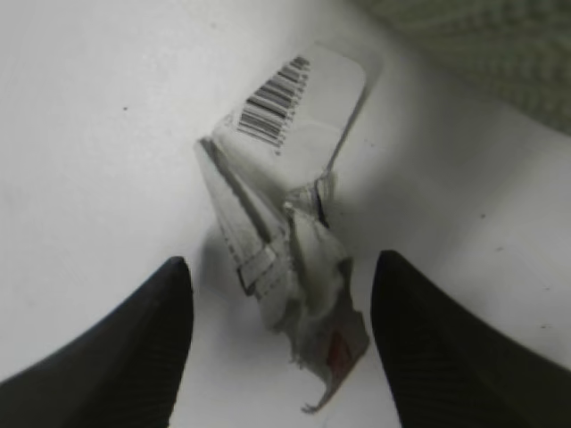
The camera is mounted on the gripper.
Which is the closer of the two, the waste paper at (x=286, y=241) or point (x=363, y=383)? the waste paper at (x=286, y=241)
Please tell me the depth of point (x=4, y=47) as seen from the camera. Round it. around 4 inches
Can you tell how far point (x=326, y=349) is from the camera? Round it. around 5 inches
